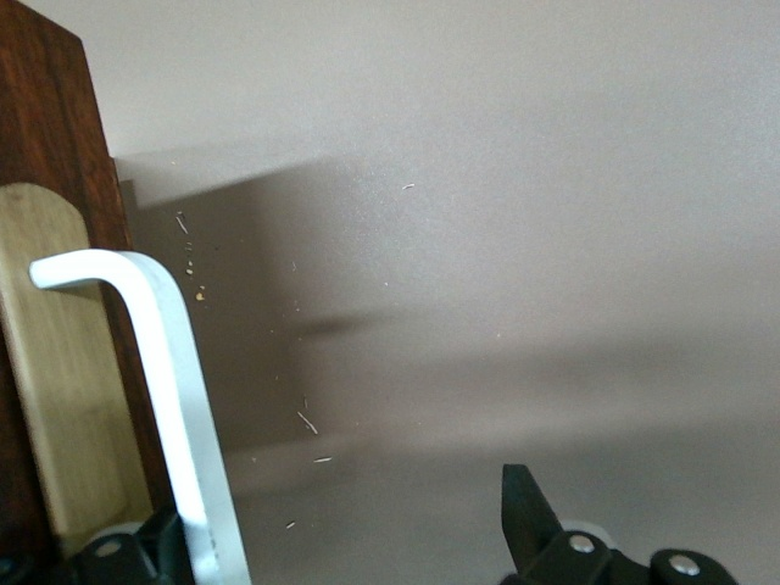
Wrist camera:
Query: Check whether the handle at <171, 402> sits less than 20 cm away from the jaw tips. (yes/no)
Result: Yes.
